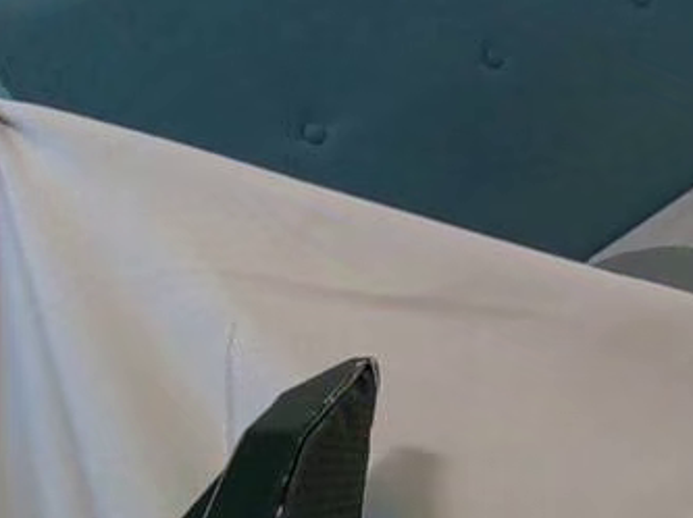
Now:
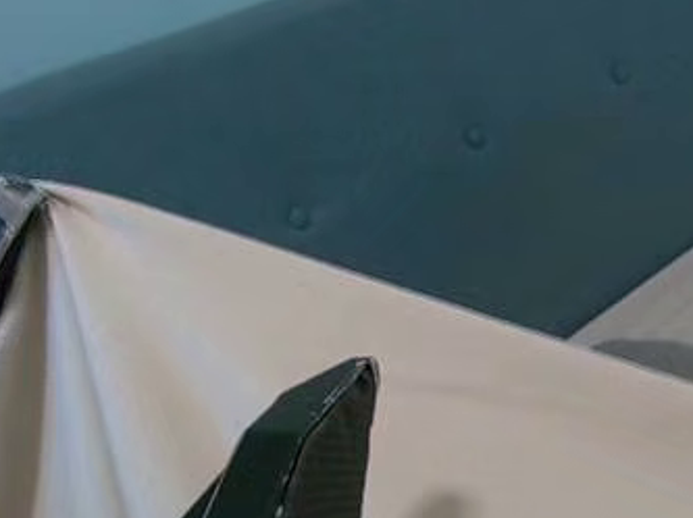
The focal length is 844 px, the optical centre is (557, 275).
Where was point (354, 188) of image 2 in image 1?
[371, 103]
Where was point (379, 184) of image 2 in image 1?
[396, 100]
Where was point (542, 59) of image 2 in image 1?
out of view
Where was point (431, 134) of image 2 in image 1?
[448, 51]
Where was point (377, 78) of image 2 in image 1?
out of view
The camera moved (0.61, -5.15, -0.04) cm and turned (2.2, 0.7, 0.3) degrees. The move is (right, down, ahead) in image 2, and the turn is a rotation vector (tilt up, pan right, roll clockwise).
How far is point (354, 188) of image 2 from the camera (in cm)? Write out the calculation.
In image 1: (371, 103)
Lens distortion: small
Without the rotation = (371, 103) rotated by (-2.2, -0.7, -0.3) degrees = (361, 137)
Parallax in y = 137 − 188 = -51 px
Pixels from centre = 137 − 275 = -138 px
Depth = (focal length × move down − pixels from centre × move ahead) ÷ parallax = (844 × (-5.15) − (-138) × (-0.04)) ÷ (-51) = (-4346.6 − 5.52) ÷ (-51) = -4352.12 ÷ (-51) = 85.3 cm
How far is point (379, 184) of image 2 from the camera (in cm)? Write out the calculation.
In image 1: (396, 100)
Lens distortion: small
Without the rotation = (396, 100) rotated by (-2.2, -0.7, -0.3) degrees = (386, 134)
Parallax in y = 134 − 184 = -50 px
Pixels from centre = 134 − 275 = -141 px
Depth = (focal length × move down − pixels from centre × move ahead) ÷ parallax = (844 × (-5.15) − (-141) × (-0.04)) ÷ (-50) = (-4346.6 − 5.64) ÷ (-50) = -4352.24 ÷ (-50) = 87.0 cm
